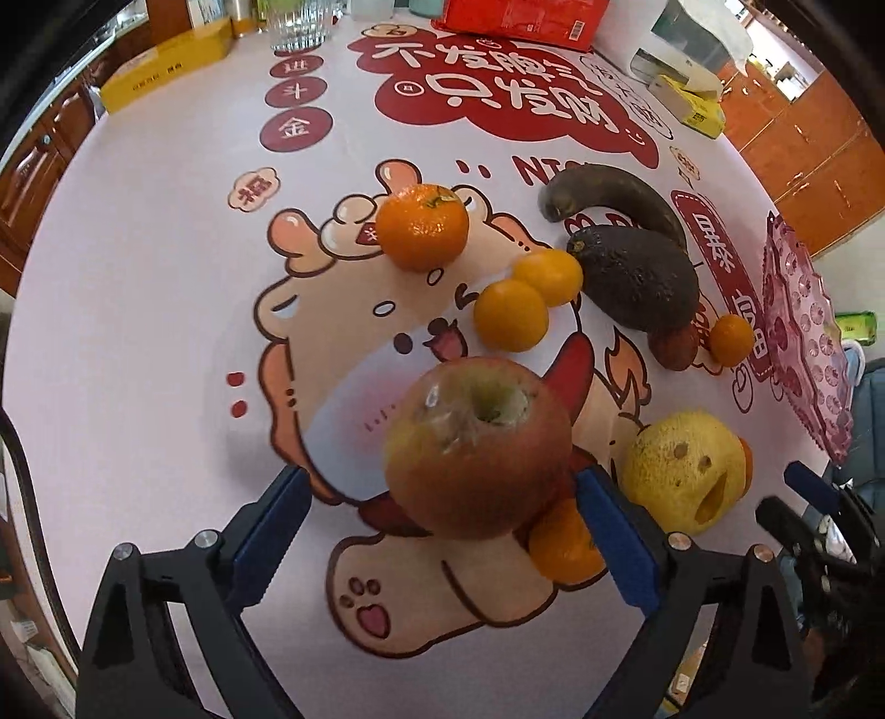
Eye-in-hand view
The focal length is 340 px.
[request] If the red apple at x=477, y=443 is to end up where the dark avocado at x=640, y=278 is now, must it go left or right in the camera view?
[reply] Right
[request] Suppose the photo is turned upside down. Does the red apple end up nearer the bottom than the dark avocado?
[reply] No
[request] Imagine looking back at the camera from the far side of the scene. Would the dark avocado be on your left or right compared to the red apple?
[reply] Left
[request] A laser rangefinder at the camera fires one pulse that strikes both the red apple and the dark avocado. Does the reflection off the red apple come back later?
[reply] No
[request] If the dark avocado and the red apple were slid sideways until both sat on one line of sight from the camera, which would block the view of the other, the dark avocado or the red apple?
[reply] The red apple
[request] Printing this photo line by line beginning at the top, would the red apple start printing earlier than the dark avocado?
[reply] No
